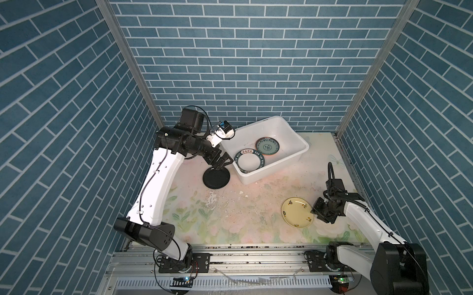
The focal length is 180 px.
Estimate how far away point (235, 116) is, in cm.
117.1
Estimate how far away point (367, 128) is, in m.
0.988
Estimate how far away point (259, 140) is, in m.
1.175
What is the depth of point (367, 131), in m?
0.986
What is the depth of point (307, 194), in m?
0.965
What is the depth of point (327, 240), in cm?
81.3
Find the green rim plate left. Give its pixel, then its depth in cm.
(248, 161), 106.8 cm
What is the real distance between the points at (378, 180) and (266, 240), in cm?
63.3
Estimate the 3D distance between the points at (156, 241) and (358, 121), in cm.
115.5
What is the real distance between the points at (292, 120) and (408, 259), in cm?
89.1
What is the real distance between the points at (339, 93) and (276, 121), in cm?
39.0
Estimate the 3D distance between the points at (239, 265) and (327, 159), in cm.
76.3
